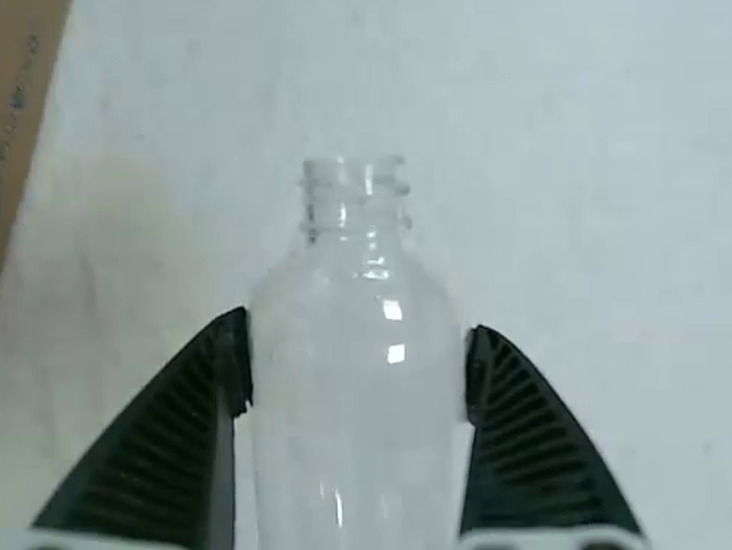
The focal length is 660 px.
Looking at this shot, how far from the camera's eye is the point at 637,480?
268 millimetres

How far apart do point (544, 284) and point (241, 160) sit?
14.1 cm

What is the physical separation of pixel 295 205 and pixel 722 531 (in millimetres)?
220

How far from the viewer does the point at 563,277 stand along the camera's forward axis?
28.6 cm

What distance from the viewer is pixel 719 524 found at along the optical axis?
0.268 meters

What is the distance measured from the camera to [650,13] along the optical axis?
32.2 cm

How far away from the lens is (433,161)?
0.292 m

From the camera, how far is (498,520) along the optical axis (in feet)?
0.289

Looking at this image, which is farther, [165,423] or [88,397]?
[88,397]

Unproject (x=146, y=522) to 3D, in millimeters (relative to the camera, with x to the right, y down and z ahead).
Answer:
(-28, 32, 85)

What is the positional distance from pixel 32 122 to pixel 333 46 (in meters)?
0.131

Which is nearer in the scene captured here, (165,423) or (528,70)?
(165,423)

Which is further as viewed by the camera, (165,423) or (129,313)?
(129,313)

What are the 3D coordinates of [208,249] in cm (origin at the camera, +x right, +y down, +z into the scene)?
(-6.5, -1.1, 27.1)

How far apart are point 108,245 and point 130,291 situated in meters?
0.021

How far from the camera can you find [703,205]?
11.91 inches

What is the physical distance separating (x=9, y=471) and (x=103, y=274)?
7.9cm

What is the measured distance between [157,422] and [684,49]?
315mm

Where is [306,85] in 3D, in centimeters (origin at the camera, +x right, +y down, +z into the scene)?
(-2.7, -8.4, 29.3)

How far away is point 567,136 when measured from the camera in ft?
0.992

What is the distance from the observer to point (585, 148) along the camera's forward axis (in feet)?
0.991
